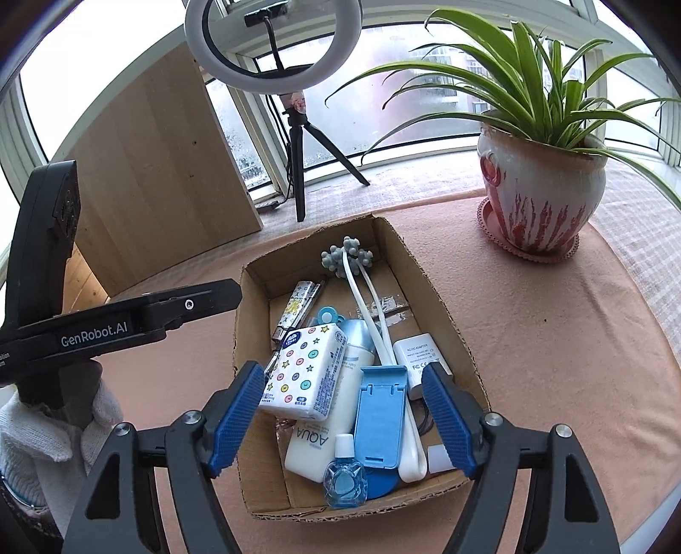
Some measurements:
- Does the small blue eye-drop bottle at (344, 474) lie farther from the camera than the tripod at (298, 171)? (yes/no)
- No.
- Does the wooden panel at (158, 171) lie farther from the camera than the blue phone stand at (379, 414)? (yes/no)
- Yes.
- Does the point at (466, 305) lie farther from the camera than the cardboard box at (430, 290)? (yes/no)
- Yes.
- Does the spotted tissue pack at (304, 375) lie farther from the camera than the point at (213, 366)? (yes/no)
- No.
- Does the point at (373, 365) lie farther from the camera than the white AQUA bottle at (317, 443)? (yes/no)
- Yes.
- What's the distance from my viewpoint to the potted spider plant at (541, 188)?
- Approx. 169 millimetres.
